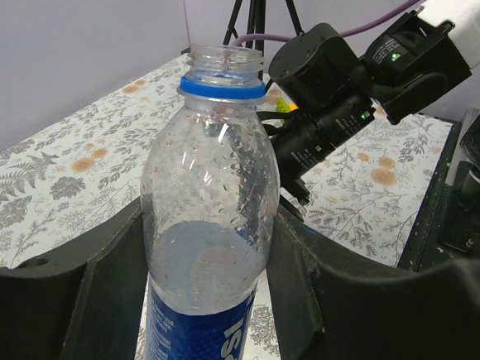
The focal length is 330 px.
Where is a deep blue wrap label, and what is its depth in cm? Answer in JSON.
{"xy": [176, 335], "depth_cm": 13.1}
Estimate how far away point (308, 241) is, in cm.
9.2
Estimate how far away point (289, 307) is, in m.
0.093
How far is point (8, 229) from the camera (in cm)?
49.6
